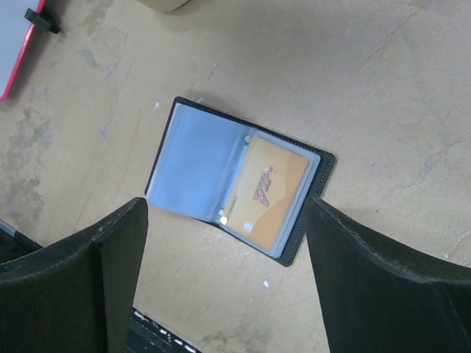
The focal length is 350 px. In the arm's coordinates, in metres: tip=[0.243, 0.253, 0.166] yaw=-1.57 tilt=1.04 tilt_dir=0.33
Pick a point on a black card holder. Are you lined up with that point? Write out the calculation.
Black card holder: at (328, 161)
Going straight down, the gripper lands at: (317, 195)
Error right in the picture: about 0.010 m
Error up in the picture: about 0.028 m
Picture right, in the arm's axes = (cos(yaw), sin(yaw)) = (cos(-1.57), sin(-1.57)) = (0.001, -1.000)
Picture up, in the arm's axes = (-sin(yaw), cos(yaw)) = (1.000, 0.001)
Move = error right * picture right + error up * picture up = 0.010 * (0.001, -1.000) + 0.028 * (1.000, 0.001) = (0.028, -0.010) m
Goal = tip + move = (0.243, 0.253) + (0.028, -0.010) = (0.271, 0.243) m
Length of the move = sqrt(0.028^2 + (-0.010)^2) = 0.030 m
Lined up (within 0.02 m)? 0.030 >= 0.02, so no
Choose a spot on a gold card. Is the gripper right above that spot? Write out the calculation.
Gold card: at (272, 167)
Going straight down, the gripper lands at: (317, 195)
Error right in the picture: about -0.035 m
Error up in the picture: about 0.024 m
Picture right, in the arm's axes = (cos(yaw), sin(yaw)) = (cos(-1.57), sin(-1.57)) = (0.001, -1.000)
Picture up, in the arm's axes = (-sin(yaw), cos(yaw)) = (1.000, 0.001)
Move = error right * picture right + error up * picture up = -0.035 * (0.001, -1.000) + 0.024 * (1.000, 0.001) = (0.024, 0.035) m
Goal = tip + move = (0.243, 0.253) + (0.024, 0.035) = (0.267, 0.288) m
Length of the move = sqrt(0.024^2 + 0.035^2) = 0.042 m
Lined up (within 0.02 m)? 0.042 >= 0.02, so no
